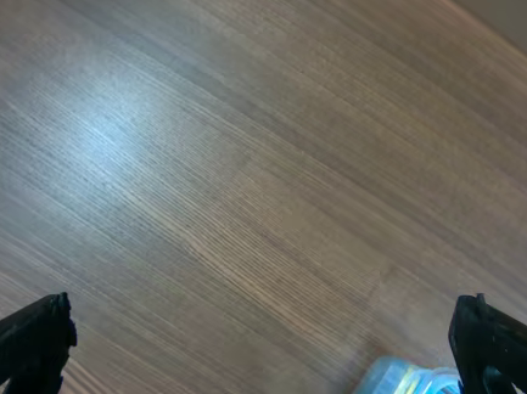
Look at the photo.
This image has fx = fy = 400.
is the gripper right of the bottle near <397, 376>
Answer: No.
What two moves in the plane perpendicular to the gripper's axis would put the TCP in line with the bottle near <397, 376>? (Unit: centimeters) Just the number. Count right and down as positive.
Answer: (11.4, 23.1)
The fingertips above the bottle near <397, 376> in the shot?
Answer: Yes.
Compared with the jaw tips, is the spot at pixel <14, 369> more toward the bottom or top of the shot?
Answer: Bottom.
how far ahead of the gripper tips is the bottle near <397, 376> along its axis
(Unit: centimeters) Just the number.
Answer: 15.7
